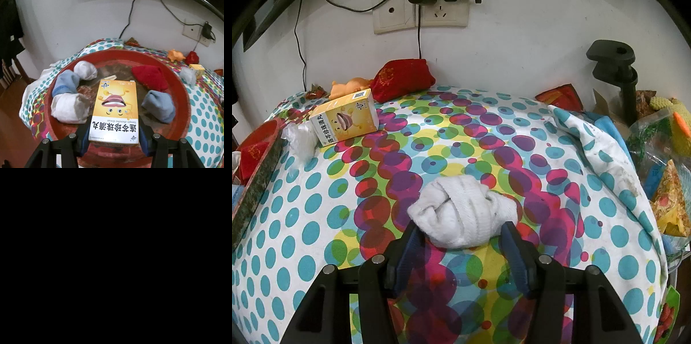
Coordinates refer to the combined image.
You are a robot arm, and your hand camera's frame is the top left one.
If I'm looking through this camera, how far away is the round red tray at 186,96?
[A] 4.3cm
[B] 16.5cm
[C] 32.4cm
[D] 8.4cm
B
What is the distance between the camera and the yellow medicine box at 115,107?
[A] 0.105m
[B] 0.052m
A
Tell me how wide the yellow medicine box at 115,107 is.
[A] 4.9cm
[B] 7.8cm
A
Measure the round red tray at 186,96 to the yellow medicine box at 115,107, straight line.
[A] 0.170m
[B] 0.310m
A
